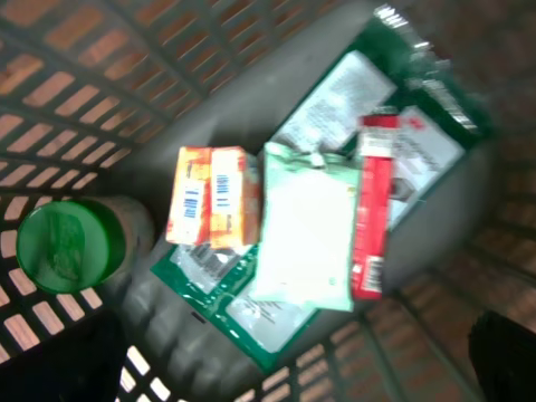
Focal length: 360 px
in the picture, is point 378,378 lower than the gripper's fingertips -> Yes
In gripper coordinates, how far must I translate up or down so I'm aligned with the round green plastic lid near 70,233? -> Down 57 millimetres
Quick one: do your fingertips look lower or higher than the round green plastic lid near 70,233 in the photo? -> Lower
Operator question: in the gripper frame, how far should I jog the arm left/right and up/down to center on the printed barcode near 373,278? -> Right 67 millimetres; down 123 millimetres
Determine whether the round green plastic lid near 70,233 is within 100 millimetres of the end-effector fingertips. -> No
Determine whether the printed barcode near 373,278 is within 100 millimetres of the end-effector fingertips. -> No
